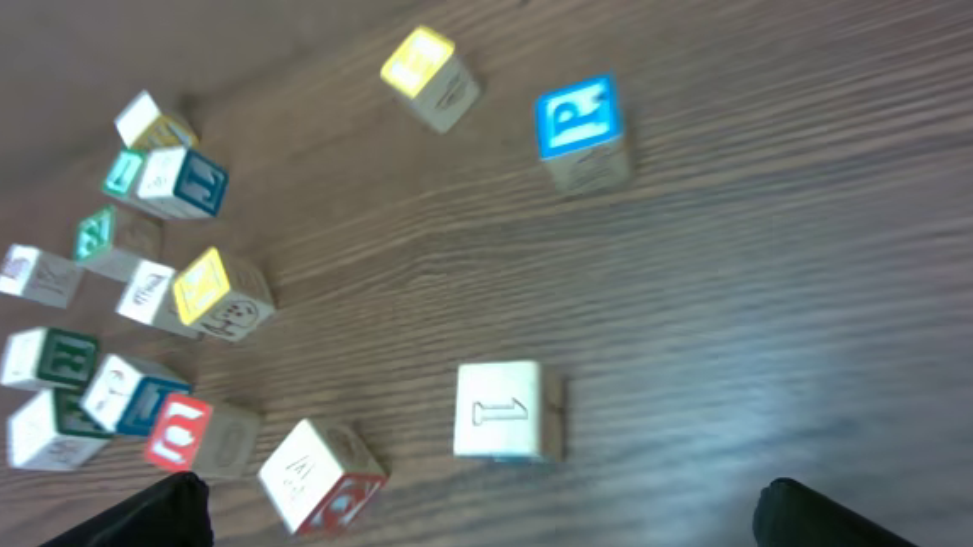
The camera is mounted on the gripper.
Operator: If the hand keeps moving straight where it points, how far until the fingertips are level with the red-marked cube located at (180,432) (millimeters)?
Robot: about 117 mm
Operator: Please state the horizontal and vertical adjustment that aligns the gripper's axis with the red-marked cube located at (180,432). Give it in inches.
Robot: left by 5.3 in; down by 3.0 in
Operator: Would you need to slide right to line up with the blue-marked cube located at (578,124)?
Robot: yes
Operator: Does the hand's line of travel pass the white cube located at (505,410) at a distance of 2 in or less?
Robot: yes
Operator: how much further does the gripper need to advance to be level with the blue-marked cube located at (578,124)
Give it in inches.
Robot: about 5.6 in
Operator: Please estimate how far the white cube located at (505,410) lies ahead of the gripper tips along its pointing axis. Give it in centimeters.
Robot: about 7.7 cm
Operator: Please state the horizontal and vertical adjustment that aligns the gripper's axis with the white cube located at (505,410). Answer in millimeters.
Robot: right by 3 mm; down by 35 mm
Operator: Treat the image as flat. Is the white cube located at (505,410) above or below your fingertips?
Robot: above
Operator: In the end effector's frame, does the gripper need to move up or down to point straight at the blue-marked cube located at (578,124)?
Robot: up
